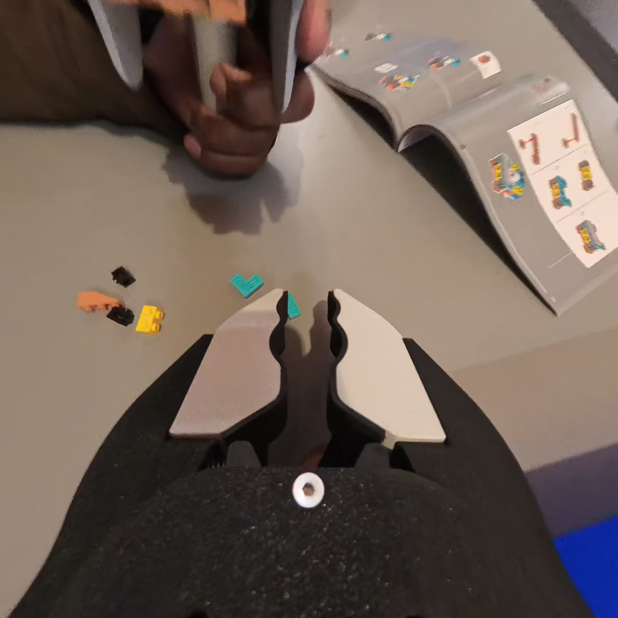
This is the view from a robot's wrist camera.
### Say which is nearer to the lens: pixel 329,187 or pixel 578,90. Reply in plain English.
Of the two, pixel 329,187 and pixel 578,90, the one nearest the camera is pixel 329,187.

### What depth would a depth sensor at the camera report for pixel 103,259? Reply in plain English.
Along the camera's viewing axis, pixel 103,259 is 17.8 centimeters out.

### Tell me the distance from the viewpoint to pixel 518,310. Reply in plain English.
The camera is separated from pixel 518,310 by 17.6 centimeters.

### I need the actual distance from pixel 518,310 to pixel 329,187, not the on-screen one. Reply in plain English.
The 3D distance between pixel 518,310 and pixel 329,187 comes to 16.2 centimeters.

